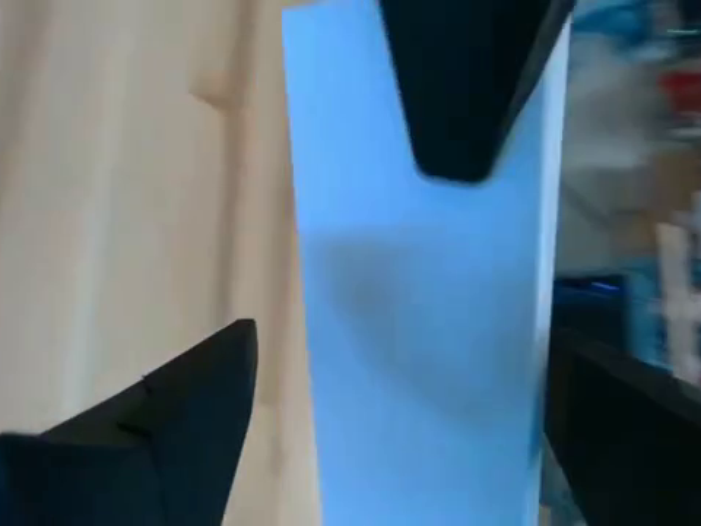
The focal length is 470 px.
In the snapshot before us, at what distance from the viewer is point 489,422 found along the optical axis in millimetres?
92

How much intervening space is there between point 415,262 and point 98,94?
0.677ft

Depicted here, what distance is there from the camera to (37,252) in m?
0.195

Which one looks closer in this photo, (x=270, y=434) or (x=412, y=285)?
(x=412, y=285)

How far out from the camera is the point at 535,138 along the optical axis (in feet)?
0.243

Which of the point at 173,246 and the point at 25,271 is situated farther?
the point at 173,246

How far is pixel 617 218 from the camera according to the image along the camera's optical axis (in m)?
2.218

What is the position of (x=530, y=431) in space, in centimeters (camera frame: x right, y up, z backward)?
(3.4, -3.2, -9.0)

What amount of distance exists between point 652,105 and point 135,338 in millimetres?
2559

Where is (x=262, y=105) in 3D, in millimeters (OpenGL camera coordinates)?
(-57, 101, -303)

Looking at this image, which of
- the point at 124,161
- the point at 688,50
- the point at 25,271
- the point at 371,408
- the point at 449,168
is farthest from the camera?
the point at 688,50

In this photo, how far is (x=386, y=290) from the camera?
3.63 inches

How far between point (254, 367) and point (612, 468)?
6.9 centimetres

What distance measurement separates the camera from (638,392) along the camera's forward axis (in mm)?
70

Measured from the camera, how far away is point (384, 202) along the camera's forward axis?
0.087 m

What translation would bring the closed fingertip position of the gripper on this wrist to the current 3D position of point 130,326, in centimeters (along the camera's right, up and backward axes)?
(-11.3, -1.1, -11.1)

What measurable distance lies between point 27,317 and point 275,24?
0.242 m

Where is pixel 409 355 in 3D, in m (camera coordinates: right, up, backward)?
(0.012, -0.018, -0.094)

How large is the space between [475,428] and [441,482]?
0.016 metres

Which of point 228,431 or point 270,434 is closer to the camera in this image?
point 228,431

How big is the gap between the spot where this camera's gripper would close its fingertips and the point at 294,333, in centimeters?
19.7

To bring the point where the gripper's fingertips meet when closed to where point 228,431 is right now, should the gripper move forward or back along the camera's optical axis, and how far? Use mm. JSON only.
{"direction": "back", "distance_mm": 23}

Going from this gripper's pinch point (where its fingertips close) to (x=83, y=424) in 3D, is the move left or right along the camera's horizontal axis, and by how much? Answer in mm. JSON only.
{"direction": "left", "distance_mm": 44}

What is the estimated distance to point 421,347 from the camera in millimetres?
93

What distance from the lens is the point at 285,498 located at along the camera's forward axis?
0.892ft

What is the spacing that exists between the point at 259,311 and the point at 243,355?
191 millimetres

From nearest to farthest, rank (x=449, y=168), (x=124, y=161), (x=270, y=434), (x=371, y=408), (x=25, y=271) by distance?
1. (x=449, y=168)
2. (x=371, y=408)
3. (x=25, y=271)
4. (x=124, y=161)
5. (x=270, y=434)
